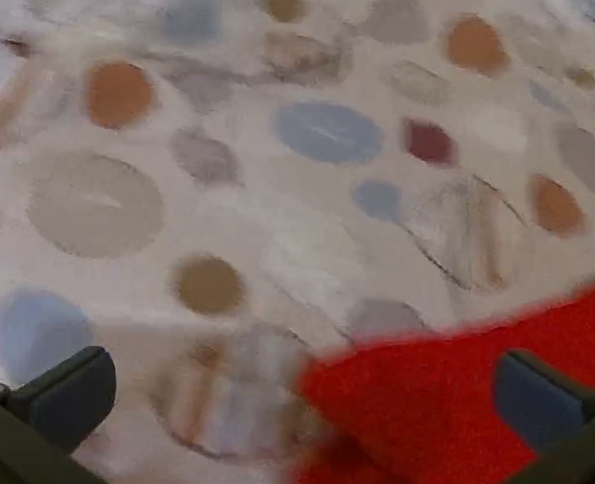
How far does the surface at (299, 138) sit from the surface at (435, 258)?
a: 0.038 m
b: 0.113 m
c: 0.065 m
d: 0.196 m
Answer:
b: 0.113 m
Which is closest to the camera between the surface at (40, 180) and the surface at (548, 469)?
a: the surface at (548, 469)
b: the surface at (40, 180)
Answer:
a: the surface at (548, 469)
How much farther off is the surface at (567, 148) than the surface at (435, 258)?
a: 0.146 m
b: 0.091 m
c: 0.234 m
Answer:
b: 0.091 m
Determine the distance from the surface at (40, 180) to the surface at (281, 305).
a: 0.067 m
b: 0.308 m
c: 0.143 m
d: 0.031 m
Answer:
c: 0.143 m
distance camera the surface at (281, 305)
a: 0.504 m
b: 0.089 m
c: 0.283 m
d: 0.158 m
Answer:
c: 0.283 m
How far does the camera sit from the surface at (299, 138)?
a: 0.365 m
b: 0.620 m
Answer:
a: 0.365 m
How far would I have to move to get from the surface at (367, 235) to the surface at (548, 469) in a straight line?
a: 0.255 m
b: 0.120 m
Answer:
a: 0.255 m
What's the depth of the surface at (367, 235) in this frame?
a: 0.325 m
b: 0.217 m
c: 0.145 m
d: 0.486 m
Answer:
a: 0.325 m
